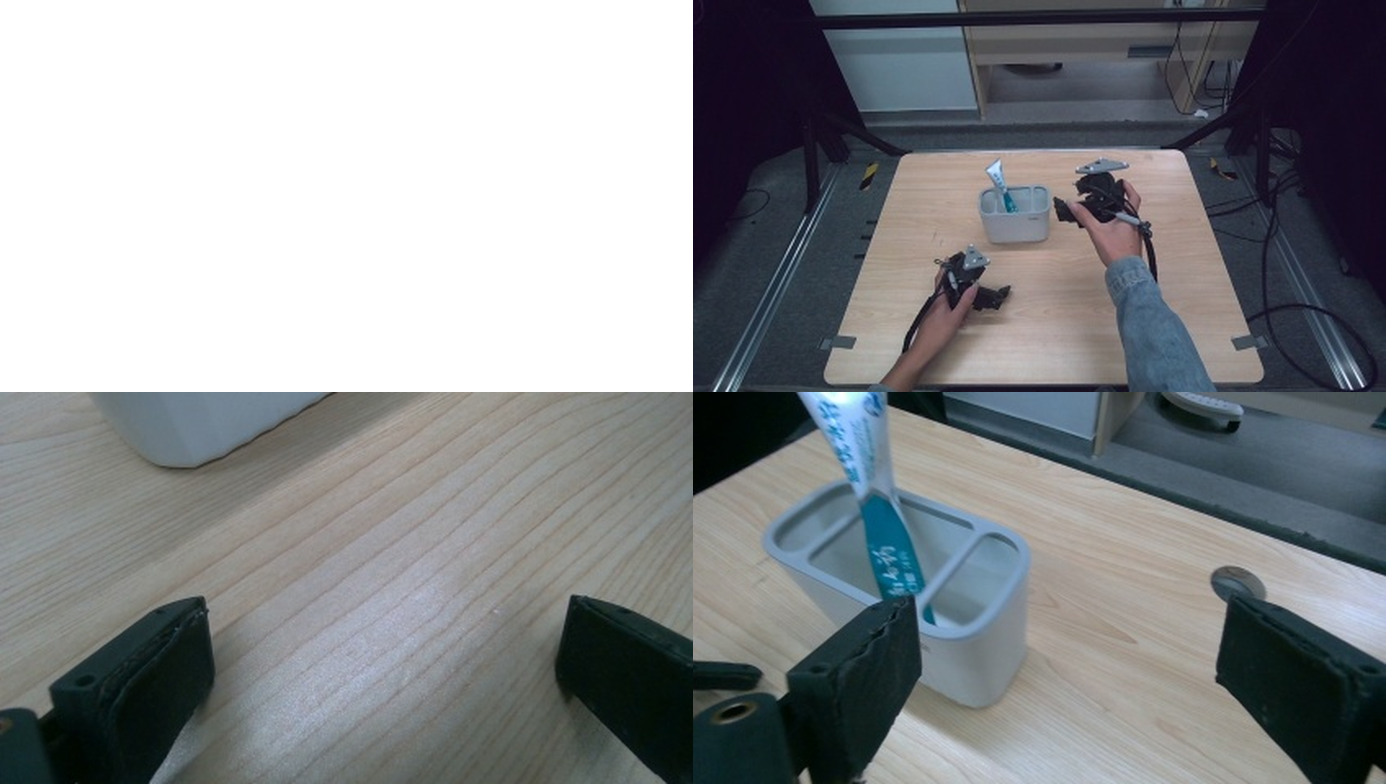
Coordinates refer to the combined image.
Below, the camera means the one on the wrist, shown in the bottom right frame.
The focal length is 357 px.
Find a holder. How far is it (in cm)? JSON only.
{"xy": [963, 629], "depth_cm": 16.5}
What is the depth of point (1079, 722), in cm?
25.1
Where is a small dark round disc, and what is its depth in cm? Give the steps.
Location: (1238, 582)
Edge pixels: (1211, 584), (1260, 582)
Span in pixels = √((1260 − 1211)² + (584 − 582)²) = 49 px
Actual span ≈ 4.8 cm
Distance from the camera = focal length × actual span ÷ span in pixels = 357 × 4.8 ÷ 49 = 35.0 cm
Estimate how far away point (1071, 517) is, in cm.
37.9
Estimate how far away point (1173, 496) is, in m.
1.306
